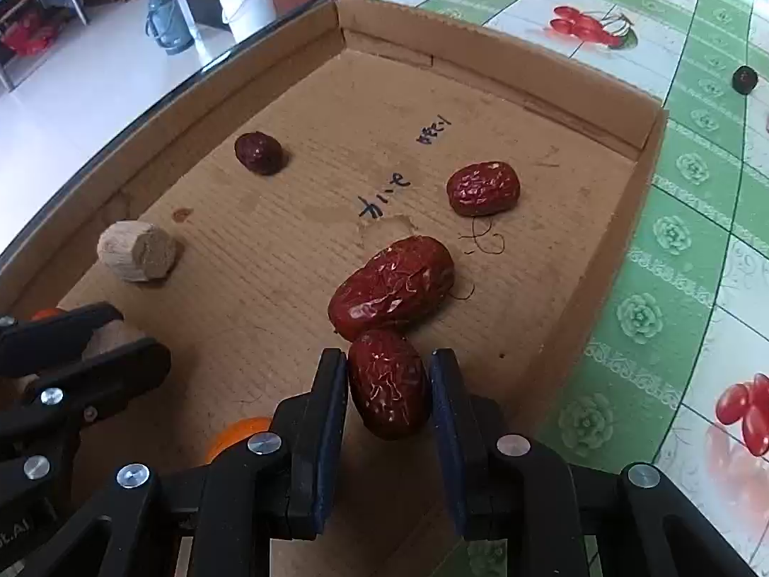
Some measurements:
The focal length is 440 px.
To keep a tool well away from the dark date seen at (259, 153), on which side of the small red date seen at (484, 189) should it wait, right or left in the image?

right

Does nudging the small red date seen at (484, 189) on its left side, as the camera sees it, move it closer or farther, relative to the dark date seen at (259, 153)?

farther

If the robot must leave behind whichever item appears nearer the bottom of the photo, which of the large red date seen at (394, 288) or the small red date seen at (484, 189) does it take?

the small red date

